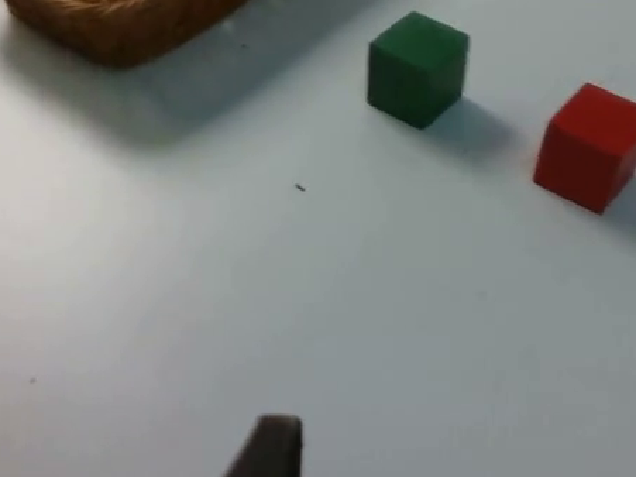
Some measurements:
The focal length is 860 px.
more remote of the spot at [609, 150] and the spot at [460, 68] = the spot at [460, 68]
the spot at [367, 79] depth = 0.63 m
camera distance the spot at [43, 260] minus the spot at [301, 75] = -0.11 m
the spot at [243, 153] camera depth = 0.58 m
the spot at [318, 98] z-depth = 0.61 m
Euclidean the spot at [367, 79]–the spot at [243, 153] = 0.12 m
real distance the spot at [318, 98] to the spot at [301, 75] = 0.03 m
